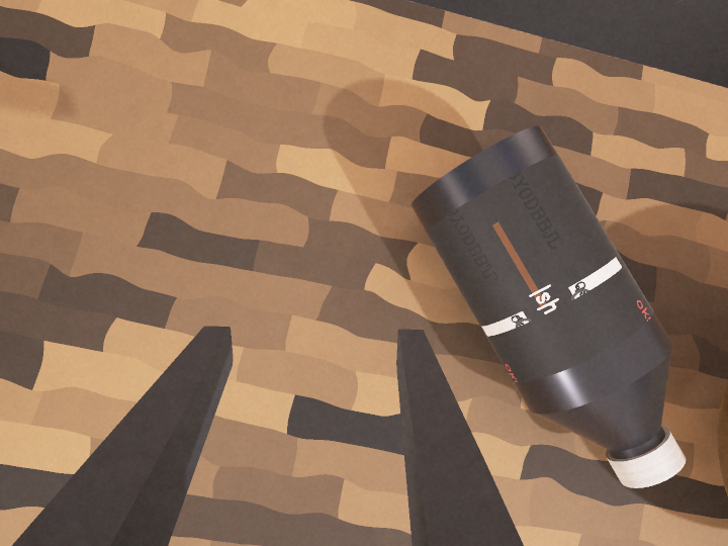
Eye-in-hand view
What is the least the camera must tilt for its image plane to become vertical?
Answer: 79°.
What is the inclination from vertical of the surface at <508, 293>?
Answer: 40°.
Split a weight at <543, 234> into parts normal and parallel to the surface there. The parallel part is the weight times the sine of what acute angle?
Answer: 9°.
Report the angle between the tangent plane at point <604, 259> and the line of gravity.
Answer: 66°.
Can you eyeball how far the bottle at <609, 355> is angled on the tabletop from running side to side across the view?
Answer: 61°.
